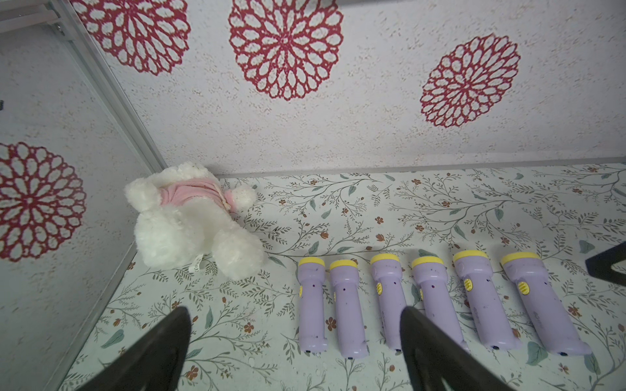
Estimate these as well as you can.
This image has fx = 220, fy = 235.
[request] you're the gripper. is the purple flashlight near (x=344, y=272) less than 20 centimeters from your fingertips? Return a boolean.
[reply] False
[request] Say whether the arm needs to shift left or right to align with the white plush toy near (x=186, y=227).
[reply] Left
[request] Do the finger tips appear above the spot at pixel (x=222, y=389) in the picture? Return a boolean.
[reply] True
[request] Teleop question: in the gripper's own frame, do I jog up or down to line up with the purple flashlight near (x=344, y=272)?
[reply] Down
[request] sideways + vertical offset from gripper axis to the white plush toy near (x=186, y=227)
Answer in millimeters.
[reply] Left 142 millimeters, down 74 millimeters
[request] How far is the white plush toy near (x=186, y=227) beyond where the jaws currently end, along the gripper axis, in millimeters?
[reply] About 169 millimeters
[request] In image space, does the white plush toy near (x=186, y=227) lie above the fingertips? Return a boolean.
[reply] True
